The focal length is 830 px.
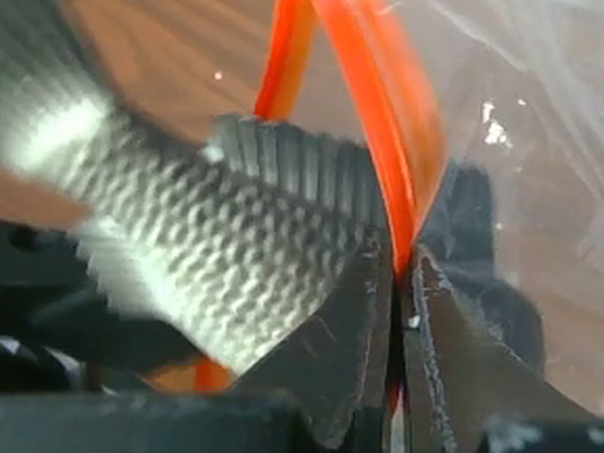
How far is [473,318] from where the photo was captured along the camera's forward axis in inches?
4.13

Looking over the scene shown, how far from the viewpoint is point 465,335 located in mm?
98

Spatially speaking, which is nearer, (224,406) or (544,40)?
(224,406)

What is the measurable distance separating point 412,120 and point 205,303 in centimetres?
5.9

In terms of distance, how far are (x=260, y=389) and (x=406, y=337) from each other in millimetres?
25

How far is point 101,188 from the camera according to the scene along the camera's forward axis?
17.0 centimetres

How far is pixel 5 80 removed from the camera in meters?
0.175

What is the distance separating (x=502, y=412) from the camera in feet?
0.249

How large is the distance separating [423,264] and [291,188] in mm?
42

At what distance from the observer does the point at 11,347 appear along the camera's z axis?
0.230 m

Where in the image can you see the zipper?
[347, 44]

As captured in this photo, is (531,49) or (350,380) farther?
(531,49)

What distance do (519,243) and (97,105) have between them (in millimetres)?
247

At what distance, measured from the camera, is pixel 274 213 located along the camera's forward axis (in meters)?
0.161

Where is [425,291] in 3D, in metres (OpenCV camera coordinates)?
(0.017, 0.009, 0.114)

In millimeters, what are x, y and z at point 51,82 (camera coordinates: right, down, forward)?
(-50, -29, 172)

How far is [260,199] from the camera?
0.163m

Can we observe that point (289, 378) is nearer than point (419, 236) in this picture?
Yes
